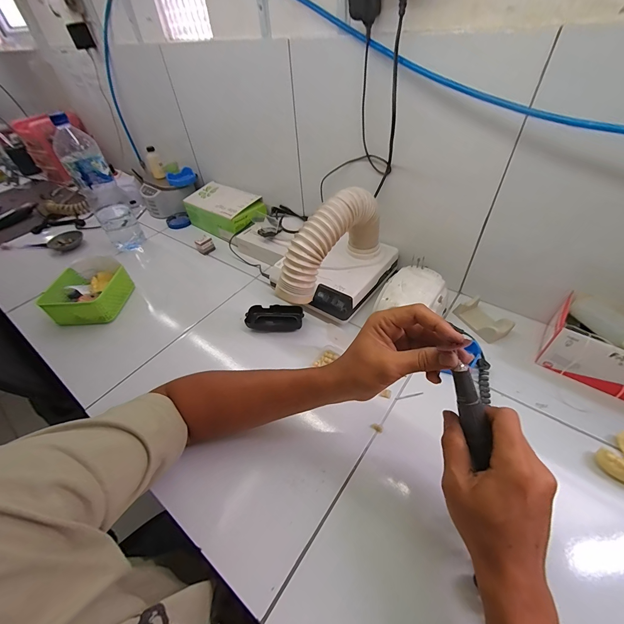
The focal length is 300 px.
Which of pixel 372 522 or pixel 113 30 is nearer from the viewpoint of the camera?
pixel 372 522

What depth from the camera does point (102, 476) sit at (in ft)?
0.839

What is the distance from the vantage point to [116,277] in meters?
0.644

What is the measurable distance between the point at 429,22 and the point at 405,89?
0.075 meters

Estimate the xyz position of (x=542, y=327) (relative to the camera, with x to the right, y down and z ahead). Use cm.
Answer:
(41.4, 2.7, 53.6)

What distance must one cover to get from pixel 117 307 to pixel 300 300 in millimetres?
438

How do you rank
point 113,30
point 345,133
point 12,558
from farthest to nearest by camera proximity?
point 113,30, point 345,133, point 12,558

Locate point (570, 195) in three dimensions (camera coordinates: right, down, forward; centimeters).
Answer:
(39.6, -17.9, 45.7)

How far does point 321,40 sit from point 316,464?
0.659 meters

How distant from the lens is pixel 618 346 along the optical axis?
0.411 m

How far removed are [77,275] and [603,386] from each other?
3.200 feet

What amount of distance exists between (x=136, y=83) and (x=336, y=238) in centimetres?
108.6

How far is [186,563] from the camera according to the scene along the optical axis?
42.4 cm

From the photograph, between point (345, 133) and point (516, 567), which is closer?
point (516, 567)

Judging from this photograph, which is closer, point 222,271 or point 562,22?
point 562,22

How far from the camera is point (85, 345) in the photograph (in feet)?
2.321

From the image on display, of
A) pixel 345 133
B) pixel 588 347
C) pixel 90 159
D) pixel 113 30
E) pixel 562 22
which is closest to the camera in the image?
pixel 562 22

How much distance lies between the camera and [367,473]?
15.45 inches

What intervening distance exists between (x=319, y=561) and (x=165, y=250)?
0.857 m

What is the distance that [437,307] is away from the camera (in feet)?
1.689

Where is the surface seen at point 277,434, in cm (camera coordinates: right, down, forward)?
(-4.9, 17.2, 41.9)

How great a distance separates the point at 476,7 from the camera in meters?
0.376

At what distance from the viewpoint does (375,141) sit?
0.537 meters
